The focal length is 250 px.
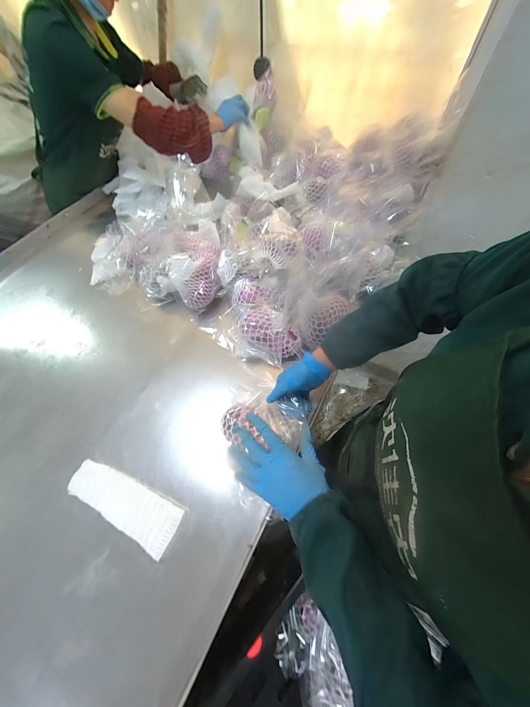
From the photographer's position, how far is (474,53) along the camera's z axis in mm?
633

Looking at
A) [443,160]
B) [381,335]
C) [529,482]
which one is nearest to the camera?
[529,482]

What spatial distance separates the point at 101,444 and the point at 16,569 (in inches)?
9.72

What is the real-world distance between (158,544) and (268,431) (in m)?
0.31

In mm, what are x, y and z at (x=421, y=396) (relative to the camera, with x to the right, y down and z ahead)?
(168, 47, 264)

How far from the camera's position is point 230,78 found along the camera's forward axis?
2.536 ft

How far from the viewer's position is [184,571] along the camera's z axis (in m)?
0.43

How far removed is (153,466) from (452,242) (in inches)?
38.44

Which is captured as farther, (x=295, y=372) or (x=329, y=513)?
(x=295, y=372)

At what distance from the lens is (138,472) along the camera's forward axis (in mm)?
515

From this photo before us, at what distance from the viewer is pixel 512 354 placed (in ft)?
0.63

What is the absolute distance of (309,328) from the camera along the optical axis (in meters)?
0.55

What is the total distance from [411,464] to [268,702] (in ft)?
2.16

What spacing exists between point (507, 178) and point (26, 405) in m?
1.29

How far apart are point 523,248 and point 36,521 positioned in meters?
0.88

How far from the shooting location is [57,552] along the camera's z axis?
18.27 inches

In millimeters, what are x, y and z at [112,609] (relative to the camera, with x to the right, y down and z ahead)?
(-254, 427, 409)

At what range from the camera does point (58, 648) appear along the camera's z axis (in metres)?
0.40

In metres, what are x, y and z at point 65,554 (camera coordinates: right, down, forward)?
(-0.374, 0.378, 0.460)

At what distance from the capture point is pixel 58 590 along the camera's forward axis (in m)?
0.43

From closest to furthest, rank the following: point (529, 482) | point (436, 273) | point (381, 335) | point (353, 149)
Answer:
1. point (529, 482)
2. point (436, 273)
3. point (381, 335)
4. point (353, 149)

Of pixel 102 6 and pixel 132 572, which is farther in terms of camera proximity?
pixel 102 6

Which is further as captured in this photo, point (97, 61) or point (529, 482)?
point (97, 61)
